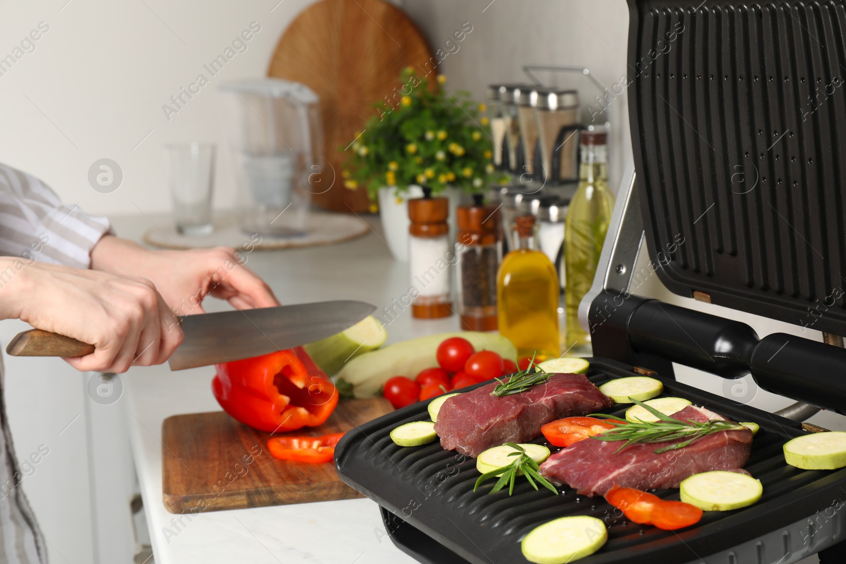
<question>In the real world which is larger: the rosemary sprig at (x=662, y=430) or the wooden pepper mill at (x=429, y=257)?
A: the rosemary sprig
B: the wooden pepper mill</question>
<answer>B</answer>
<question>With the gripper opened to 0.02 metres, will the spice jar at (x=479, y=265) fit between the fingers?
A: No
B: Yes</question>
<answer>A</answer>
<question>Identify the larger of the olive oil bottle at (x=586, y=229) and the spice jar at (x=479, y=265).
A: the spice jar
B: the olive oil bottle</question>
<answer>B</answer>
